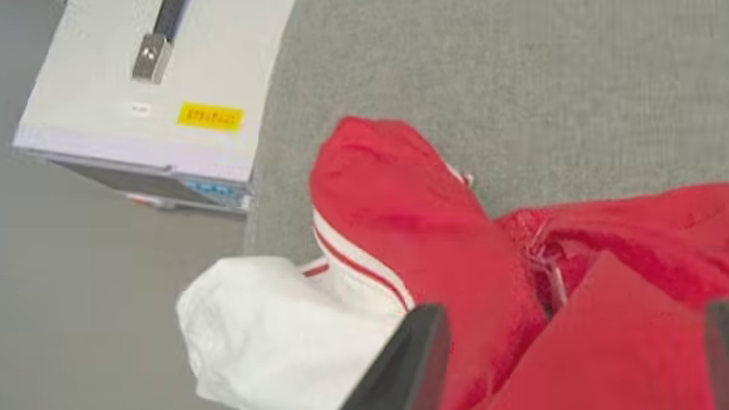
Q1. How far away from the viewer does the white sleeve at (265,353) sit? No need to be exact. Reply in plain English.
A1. The depth is 0.24 m.

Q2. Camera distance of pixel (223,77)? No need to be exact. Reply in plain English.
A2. Depth: 0.63 m.

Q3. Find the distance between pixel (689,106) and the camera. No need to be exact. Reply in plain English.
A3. Close to 0.24 m.

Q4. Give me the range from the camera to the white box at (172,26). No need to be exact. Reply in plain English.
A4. 0.66 m or so.

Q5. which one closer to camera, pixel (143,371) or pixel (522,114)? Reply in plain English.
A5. Pixel (522,114).

